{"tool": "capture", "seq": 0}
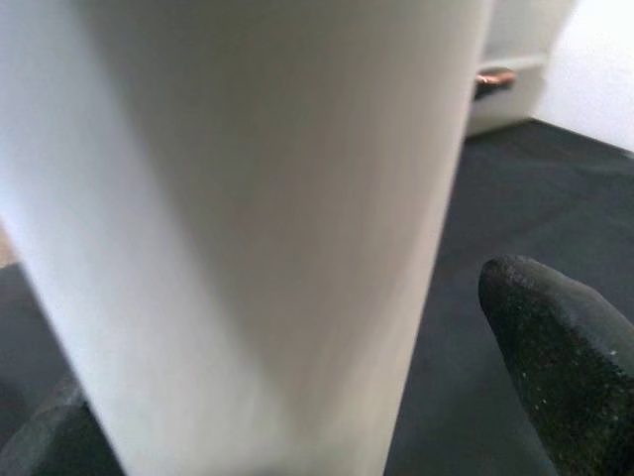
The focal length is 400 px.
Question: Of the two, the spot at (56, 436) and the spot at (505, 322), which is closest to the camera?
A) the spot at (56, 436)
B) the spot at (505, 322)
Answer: A

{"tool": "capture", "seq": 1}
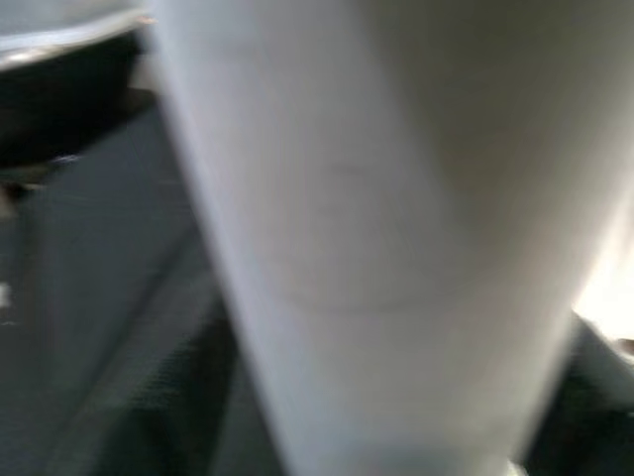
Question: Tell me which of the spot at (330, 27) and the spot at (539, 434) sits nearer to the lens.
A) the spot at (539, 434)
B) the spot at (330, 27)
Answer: B

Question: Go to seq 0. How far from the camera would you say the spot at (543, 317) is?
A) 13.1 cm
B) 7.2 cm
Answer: B

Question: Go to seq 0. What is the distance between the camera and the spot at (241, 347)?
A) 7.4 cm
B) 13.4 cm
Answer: A

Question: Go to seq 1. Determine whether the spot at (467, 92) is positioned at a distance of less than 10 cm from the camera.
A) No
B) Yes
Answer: B

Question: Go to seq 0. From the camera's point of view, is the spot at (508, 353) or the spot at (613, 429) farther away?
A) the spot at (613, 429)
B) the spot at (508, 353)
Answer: B

